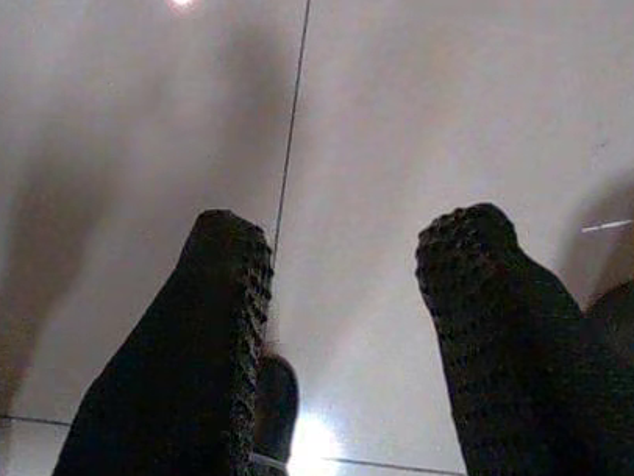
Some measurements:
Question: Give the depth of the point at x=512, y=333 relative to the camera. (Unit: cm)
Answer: 7.4 centimetres

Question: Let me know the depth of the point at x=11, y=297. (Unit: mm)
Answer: 624 millimetres

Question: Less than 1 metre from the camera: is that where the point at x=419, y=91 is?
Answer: yes

